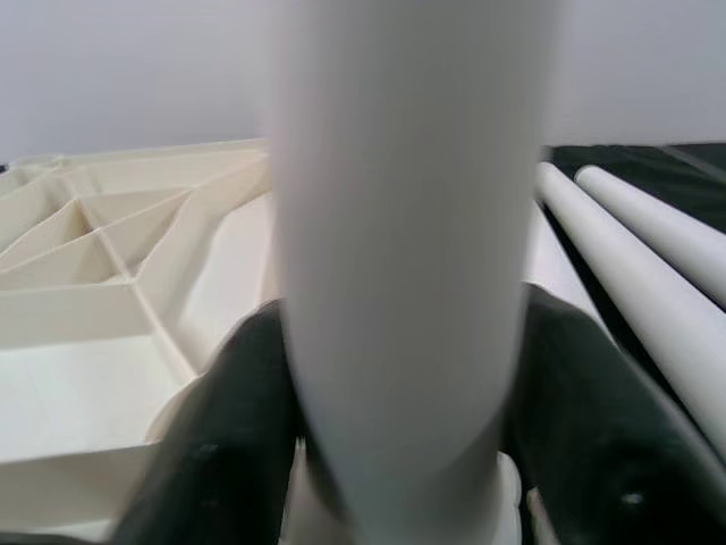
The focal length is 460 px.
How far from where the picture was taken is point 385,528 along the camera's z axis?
69 millimetres

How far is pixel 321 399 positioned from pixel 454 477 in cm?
2.3

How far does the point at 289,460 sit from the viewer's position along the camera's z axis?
2.48 inches

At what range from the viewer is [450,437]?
0.063m

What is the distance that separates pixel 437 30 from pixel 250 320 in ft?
0.157

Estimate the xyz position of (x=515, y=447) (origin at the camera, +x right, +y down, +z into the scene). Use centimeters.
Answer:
(2.3, 2.8, 6.9)

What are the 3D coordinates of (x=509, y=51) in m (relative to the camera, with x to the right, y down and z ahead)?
(0.019, -0.028, 0.060)

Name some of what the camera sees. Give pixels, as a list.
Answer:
- leg (402, 284)

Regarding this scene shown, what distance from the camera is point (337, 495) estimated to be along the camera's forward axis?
70mm

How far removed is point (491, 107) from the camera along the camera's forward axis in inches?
2.41

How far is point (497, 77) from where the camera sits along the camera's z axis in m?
0.060

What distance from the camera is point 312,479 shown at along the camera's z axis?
72 mm

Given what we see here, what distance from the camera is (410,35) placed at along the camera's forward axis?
0.191 ft

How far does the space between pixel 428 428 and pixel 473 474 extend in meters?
0.013
